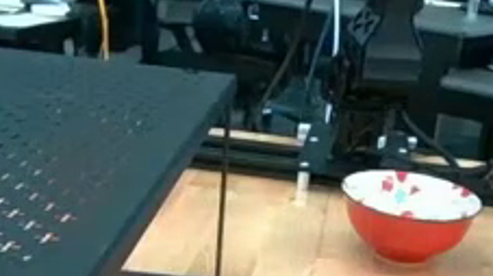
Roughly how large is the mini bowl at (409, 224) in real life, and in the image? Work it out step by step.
True span ≈ 11.0 cm
Edge pixels: (348, 216), (474, 216)
Apparent span = 474 - 348 = 126 px
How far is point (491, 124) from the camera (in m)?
1.117
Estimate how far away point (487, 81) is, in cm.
115.6
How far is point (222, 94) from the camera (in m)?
0.409
